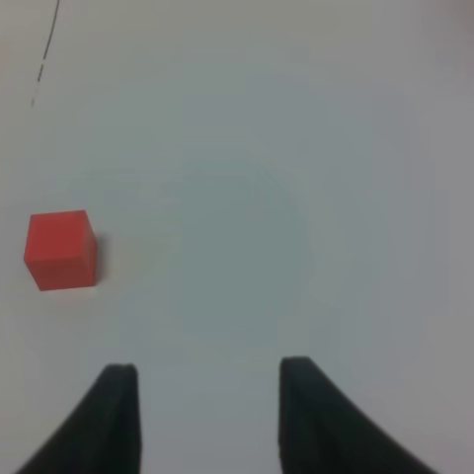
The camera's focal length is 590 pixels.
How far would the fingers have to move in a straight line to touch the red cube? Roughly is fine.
Approximately 27 cm.
